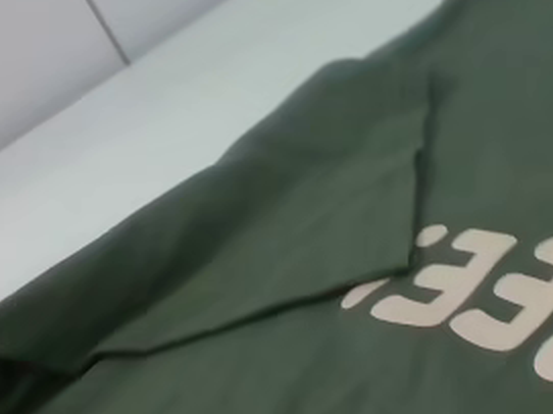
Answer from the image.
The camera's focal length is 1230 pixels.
<question>How far off is the spot at 249,366 from the spot at 78,408 in millimetres?</question>
<answer>Roughly 81mm.</answer>
<question>What's the depth to the spot at 249,366 in millimetres?</question>
<answer>It's about 468mm away.</answer>
<question>Let me know the depth of the spot at 460,329. Answer in millimetres.</question>
<answer>Estimated at 416mm.</answer>
<question>Camera-to-spot at 366,384 range in millimetres?</question>
<answer>It's roughly 416mm from the lens.</answer>
